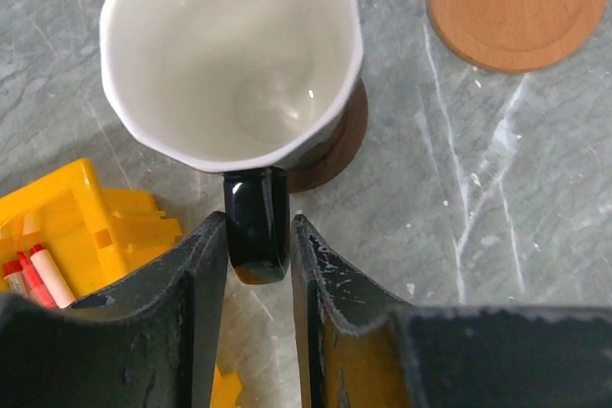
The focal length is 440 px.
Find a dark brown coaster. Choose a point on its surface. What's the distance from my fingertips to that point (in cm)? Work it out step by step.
Where the fingertips would meet: at (258, 219), depth ≈ 14.9 cm
Dark brown coaster: at (314, 175), depth ≈ 23.8 cm
Forward = object depth - fingertip depth = 23.8 - 14.9 = 8.9 cm
Right of the fingertips ≈ 2.7 cm
Down from the fingertips ≈ -1.4 cm
Distance = √(forward² + right² + down²) = √(8.9² + 2.7² + (-1.4)²) = 9.4 cm
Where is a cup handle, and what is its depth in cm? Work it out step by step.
Pixel: (255, 188)
Opposite edges: (254, 170), (263, 282)
Span in pixels = √((263 - 254)² + (282 - 170)²) = 112 px
True span ≈ 3.8 cm
Distance from the camera = focal length × true span / span in pixels = 440 × 3.8 / 112 = 14.9 cm
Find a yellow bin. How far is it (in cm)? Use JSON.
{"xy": [103, 228], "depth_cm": 17.4}
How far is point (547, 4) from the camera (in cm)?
22.9
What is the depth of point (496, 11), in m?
0.232
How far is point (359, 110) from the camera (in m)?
0.239
